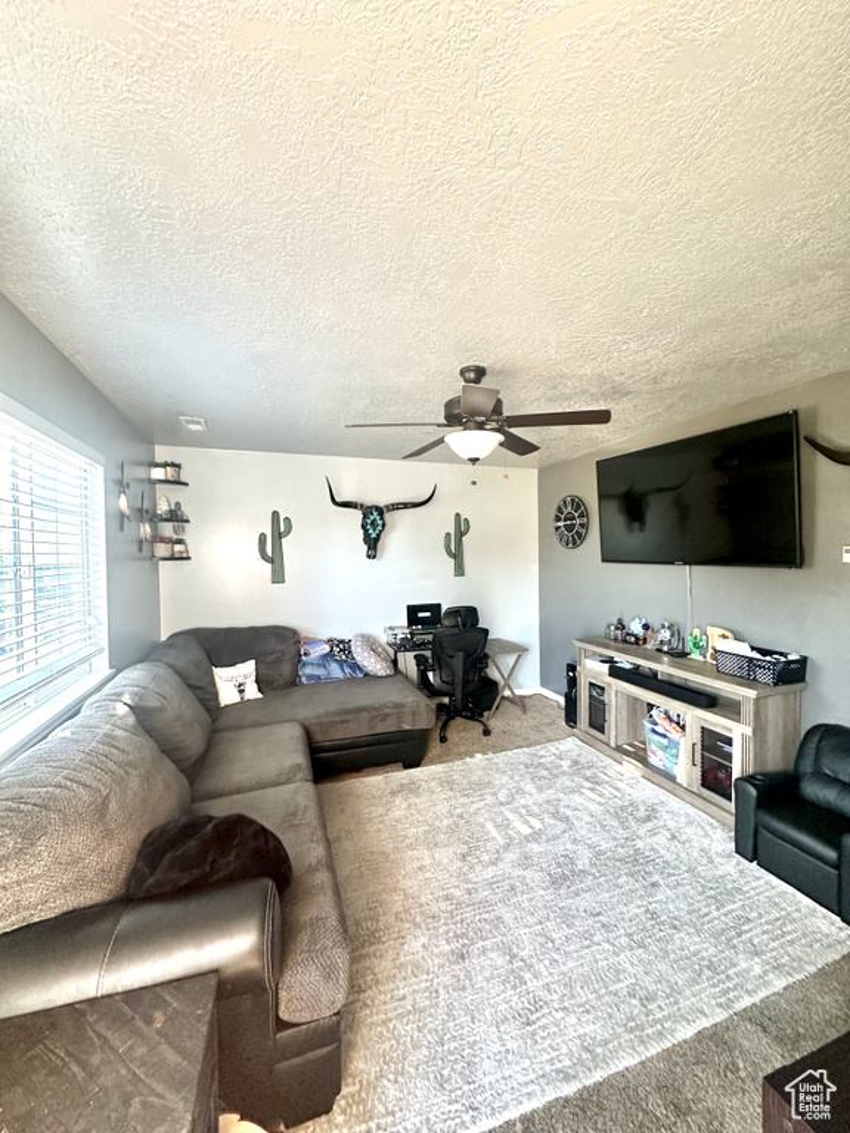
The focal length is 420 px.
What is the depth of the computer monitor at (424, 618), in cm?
446.1
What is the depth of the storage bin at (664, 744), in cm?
287.7
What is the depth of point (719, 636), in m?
2.84
